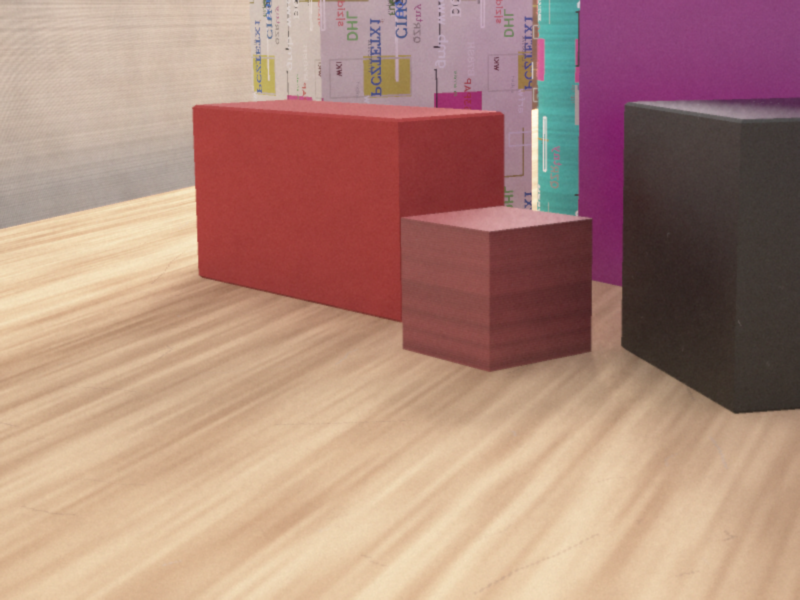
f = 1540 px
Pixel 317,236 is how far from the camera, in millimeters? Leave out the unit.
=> 488
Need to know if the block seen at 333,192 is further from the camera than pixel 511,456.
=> Yes
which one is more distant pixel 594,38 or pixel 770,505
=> pixel 594,38
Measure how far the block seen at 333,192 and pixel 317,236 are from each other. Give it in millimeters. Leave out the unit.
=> 17
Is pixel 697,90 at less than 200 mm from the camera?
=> No
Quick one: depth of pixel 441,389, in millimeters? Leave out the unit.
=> 380
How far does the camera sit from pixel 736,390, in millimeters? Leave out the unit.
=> 352
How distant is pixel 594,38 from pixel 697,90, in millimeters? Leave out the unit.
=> 52
